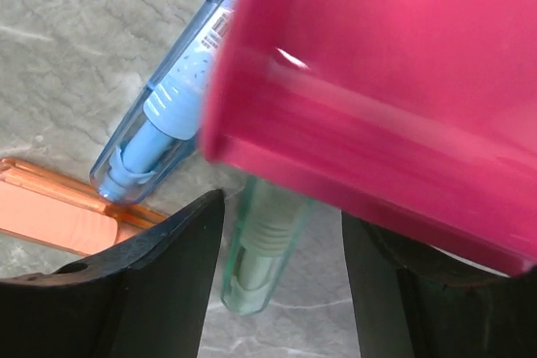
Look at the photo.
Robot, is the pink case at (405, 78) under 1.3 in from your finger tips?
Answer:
no
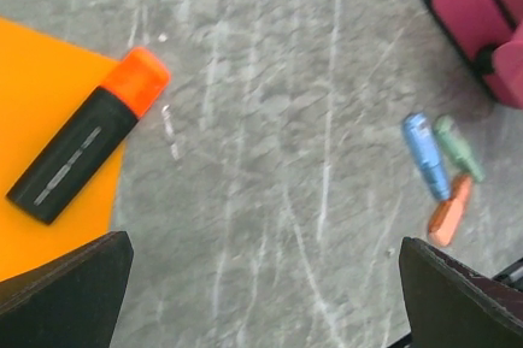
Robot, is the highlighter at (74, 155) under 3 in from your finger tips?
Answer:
no
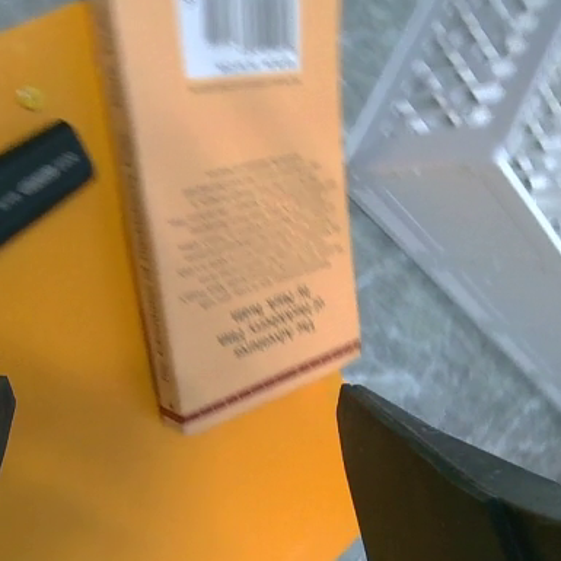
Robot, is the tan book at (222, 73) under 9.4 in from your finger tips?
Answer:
yes
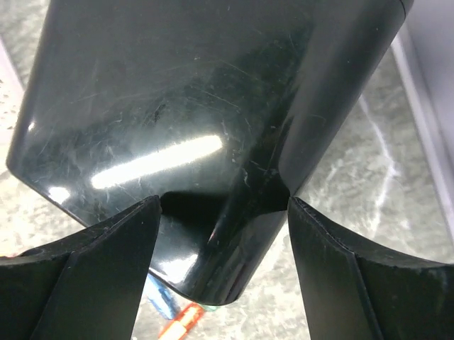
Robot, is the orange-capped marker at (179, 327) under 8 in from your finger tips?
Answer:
no
